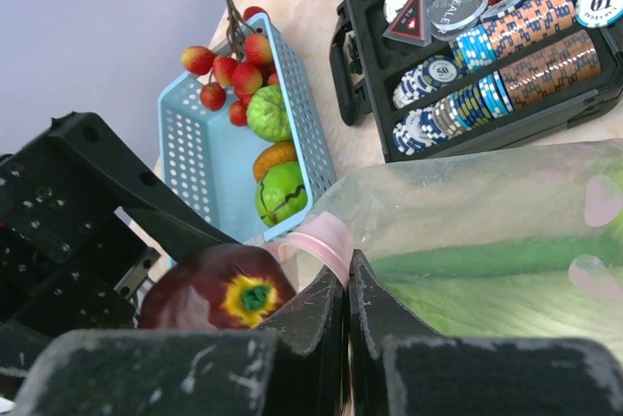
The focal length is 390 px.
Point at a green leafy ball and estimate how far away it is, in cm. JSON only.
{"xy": [269, 114], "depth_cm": 44.8}
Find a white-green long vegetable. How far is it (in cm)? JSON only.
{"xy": [533, 308], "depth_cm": 26.5}
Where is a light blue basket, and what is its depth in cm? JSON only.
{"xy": [189, 165], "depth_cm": 53.8}
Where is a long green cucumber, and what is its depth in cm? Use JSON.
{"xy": [516, 255], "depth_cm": 26.1}
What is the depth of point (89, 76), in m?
0.607
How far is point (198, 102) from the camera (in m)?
0.576
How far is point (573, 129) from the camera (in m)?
0.345
